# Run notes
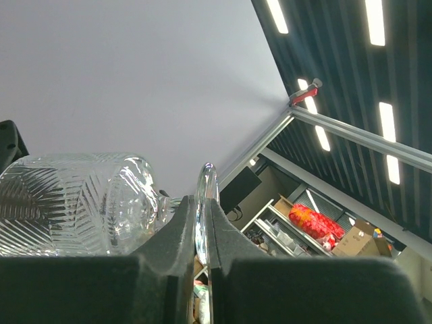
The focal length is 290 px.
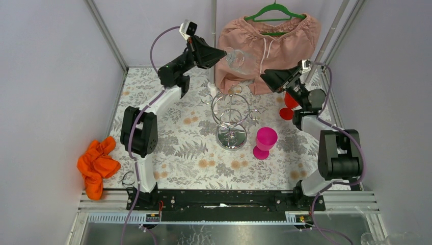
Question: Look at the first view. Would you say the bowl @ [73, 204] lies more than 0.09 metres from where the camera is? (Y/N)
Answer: Y

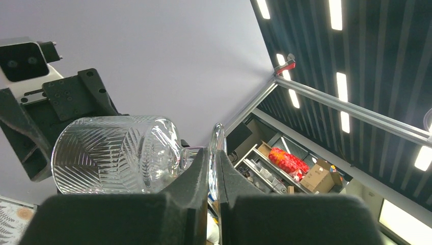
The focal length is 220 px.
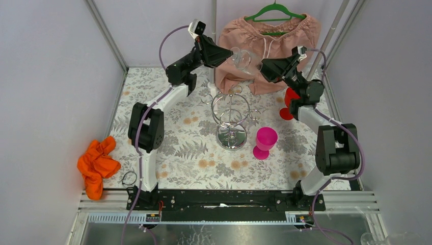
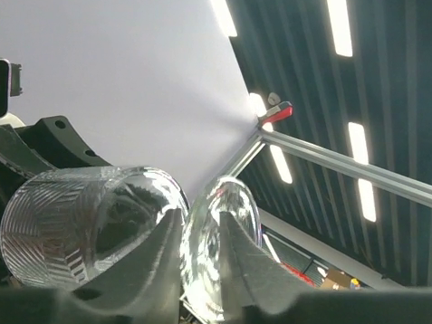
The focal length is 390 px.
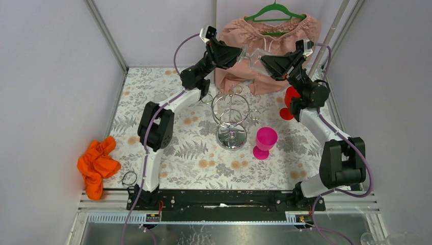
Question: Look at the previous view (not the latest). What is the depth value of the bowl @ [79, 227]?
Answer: 0.19 metres

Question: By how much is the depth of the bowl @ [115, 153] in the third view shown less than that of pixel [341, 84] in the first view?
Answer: 3.34 metres

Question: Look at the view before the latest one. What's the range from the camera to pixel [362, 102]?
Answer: 3.20 metres

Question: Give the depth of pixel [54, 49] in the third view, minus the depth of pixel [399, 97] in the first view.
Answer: -2.66 metres

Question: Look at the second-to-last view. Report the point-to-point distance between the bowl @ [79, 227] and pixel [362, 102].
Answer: 3.31 metres

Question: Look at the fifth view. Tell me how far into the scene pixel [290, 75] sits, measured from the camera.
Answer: 3.65 metres

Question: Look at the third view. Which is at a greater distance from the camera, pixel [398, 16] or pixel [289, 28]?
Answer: Pixel [289, 28]

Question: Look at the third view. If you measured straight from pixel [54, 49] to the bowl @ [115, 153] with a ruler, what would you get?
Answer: 0.22 metres

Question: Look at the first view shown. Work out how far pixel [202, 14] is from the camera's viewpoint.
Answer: 0.76 metres

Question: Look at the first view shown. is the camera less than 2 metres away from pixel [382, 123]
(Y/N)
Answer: N

